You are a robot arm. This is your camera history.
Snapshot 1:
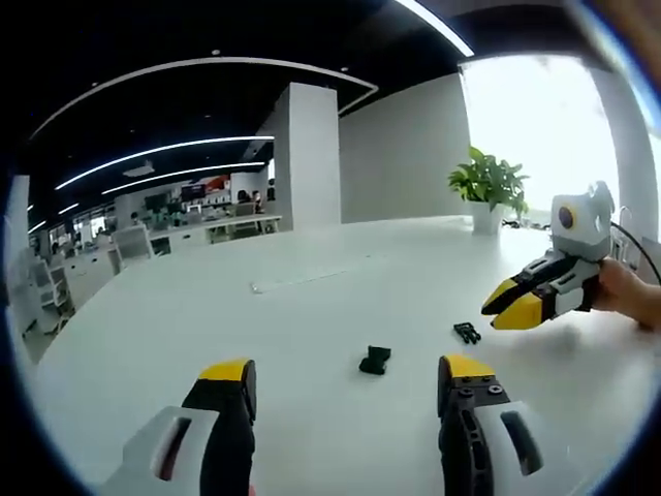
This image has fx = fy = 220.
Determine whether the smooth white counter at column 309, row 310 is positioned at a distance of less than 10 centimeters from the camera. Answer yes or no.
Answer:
No.
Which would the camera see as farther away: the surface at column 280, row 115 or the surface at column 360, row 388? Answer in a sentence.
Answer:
Measured from the camera, the farther of the surface at column 280, row 115 and the surface at column 360, row 388 is the surface at column 280, row 115.
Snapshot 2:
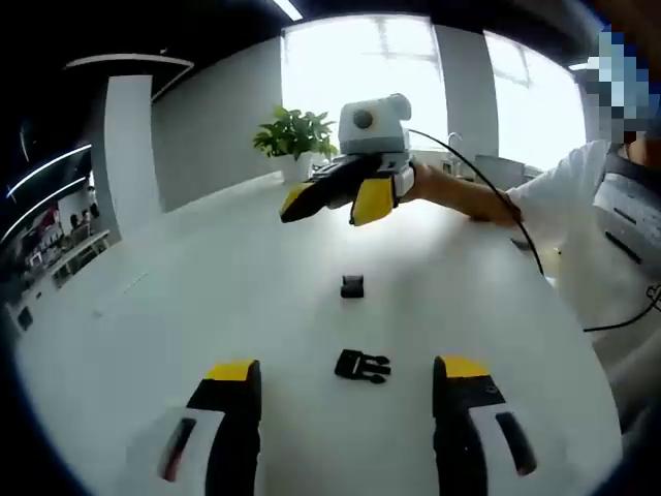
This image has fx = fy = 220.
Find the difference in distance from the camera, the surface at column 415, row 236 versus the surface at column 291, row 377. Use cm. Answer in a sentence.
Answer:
The offset in depth of the surface at column 415, row 236 relative to the surface at column 291, row 377 is 17.9 centimeters.
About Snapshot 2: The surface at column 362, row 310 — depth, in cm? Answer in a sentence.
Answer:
In camera coordinates, the surface at column 362, row 310 has a depth of 17.9 centimeters.
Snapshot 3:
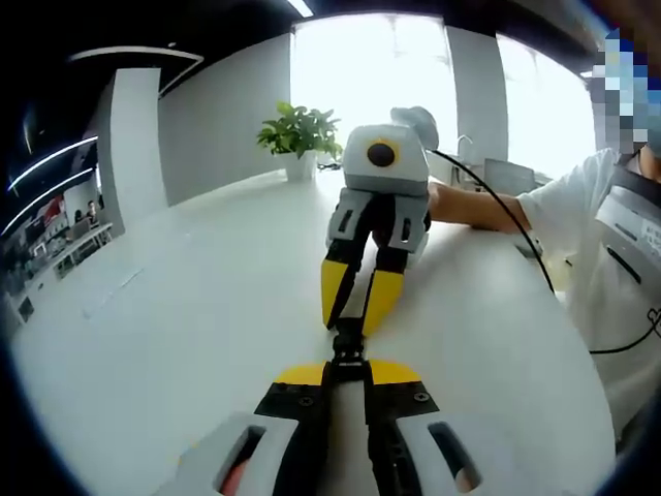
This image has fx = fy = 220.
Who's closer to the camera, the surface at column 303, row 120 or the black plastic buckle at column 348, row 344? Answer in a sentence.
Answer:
Comparing the surface at column 303, row 120 and the black plastic buckle at column 348, row 344, the smaller distance from the camera belongs to the black plastic buckle at column 348, row 344.
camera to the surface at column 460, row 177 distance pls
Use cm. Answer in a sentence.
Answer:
The image puts the surface at column 460, row 177 at a depth of 169.7 centimeters.
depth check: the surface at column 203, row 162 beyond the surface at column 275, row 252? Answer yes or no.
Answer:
Yes.
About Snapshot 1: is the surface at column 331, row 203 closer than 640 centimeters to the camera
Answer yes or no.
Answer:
Yes.
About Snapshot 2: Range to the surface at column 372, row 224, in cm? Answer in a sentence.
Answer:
The surface at column 372, row 224 sits 35.5 centimeters from the camera.
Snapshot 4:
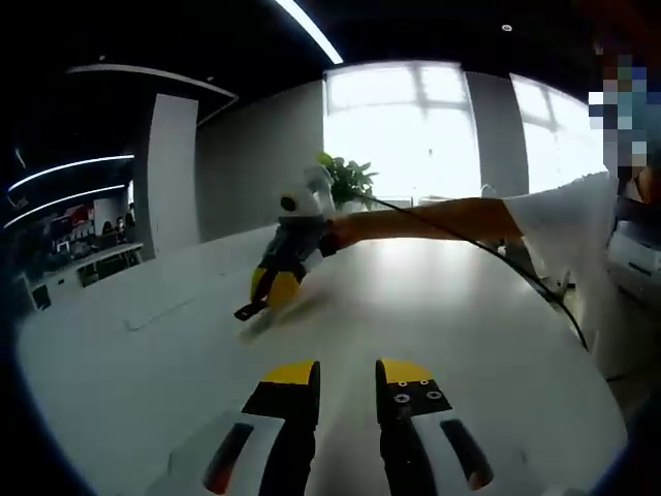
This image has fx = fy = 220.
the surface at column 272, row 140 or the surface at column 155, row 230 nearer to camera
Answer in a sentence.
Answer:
From the camera's viewpoint, the closer of the surface at column 272, row 140 and the surface at column 155, row 230 is the surface at column 155, row 230.
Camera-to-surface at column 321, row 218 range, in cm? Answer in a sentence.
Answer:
In this image, the depth of the surface at column 321, row 218 is roughly 29.3 centimeters.
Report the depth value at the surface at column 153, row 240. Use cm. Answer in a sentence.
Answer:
From the look of it, the surface at column 153, row 240 is 178.8 centimeters from the camera.
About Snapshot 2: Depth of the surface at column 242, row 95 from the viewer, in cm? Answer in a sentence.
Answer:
The estimated depth of the surface at column 242, row 95 from the camera is 179.0 centimeters.
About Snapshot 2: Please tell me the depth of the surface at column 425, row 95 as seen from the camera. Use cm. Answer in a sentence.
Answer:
The camera is separated from the surface at column 425, row 95 by 160.6 centimeters.
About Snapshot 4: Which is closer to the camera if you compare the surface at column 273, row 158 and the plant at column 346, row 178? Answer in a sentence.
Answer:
Of the surface at column 273, row 158 and the plant at column 346, row 178, nearest the camera position is the plant at column 346, row 178.
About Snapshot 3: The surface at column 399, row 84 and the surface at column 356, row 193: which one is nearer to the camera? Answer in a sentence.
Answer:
Weighing the surface at column 399, row 84 against the surface at column 356, row 193 for camera distance, the nearer is the surface at column 356, row 193.
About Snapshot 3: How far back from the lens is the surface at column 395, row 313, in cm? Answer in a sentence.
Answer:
The scene depth at the surface at column 395, row 313 is 17.4 centimeters.
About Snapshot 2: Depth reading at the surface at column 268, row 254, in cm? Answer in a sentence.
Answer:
The distance from the camera to the surface at column 268, row 254 is 28.4 centimeters.
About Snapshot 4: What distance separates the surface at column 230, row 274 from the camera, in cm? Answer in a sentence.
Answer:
The surface at column 230, row 274 is at a depth of 44.5 centimeters.
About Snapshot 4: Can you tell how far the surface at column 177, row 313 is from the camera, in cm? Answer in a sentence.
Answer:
The distance between the camera and the surface at column 177, row 313 comes out to 26.5 centimeters.
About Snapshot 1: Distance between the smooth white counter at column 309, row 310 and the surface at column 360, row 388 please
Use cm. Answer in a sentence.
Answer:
The 3D distance between the smooth white counter at column 309, row 310 and the surface at column 360, row 388 comes to 13.4 centimeters.
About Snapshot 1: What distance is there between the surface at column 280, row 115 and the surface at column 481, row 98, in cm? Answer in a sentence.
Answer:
The surface at column 481, row 98 lies at a distance from the surface at column 280, row 115 of about 261.6 centimeters.
